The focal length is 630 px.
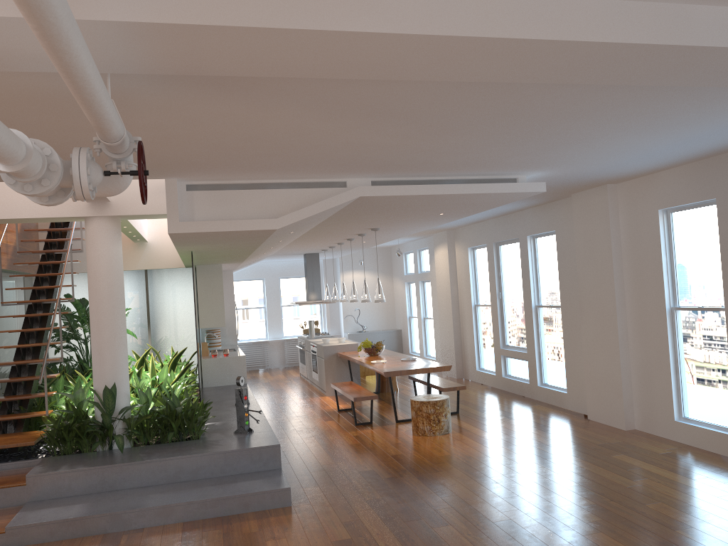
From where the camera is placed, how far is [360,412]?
29.0 feet

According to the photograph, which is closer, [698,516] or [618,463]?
[698,516]

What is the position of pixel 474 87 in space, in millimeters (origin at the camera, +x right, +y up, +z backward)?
(565, 946, -3221)

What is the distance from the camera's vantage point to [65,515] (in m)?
4.79

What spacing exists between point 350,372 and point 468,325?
7.65 feet

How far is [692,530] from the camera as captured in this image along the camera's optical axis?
413 cm

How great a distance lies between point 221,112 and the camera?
3369 millimetres

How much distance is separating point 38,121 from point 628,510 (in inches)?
180

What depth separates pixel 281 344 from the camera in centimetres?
1513

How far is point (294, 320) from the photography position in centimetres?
1533

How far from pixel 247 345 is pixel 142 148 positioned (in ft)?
41.4

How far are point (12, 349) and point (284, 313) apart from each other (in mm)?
7331

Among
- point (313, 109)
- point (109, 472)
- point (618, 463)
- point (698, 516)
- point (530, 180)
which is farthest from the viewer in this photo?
point (530, 180)

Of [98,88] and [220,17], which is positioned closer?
[98,88]

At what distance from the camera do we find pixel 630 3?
252 centimetres

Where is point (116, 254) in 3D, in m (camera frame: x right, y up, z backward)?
(-2.38, 0.17, -6.07)

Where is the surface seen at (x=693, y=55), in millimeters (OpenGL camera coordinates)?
(1413, 935, -2704)

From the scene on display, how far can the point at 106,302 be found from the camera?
5985 mm

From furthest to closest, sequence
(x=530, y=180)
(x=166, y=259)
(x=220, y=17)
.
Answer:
(x=166, y=259), (x=530, y=180), (x=220, y=17)

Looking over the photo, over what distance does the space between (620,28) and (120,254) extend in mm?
5020

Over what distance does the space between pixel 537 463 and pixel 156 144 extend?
4340 mm

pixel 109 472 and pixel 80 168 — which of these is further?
pixel 109 472

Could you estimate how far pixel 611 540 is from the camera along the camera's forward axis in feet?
13.3
